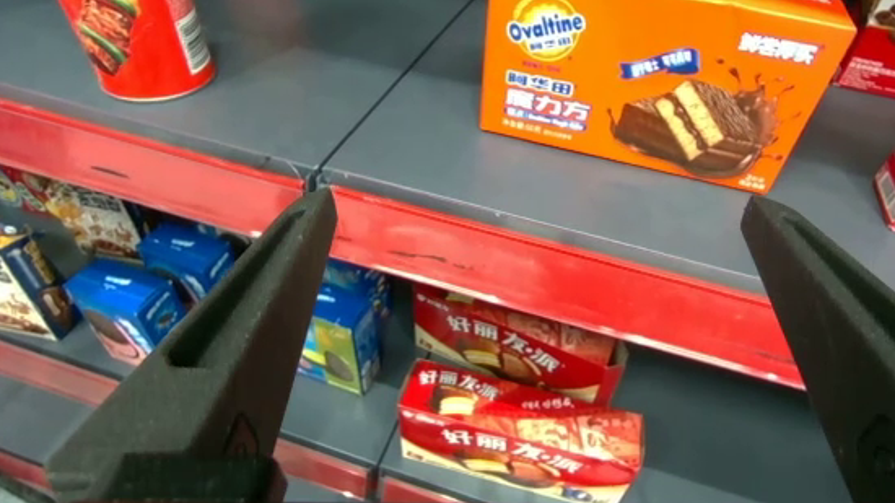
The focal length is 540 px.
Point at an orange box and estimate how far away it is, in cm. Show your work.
Position in the image: (663, 64)
Edges: (487, 38), (818, 99)
Size in the image = sqrt((818 - 487)^2 + (99 - 38)^2) = 337 px
Physical size ≈ 17.7 cm
Distance = focal length * physical size / size in the image = 540 * 17.7 / 337 = 28.4 cm
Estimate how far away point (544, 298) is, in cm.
29.2
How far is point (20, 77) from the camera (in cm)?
33.3
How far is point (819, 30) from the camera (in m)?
0.257
